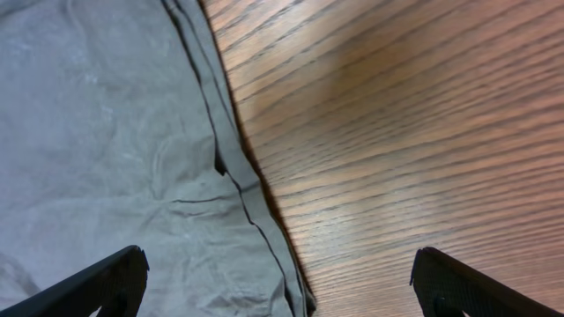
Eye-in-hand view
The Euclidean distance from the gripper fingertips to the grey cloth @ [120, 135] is 160 millimeters.
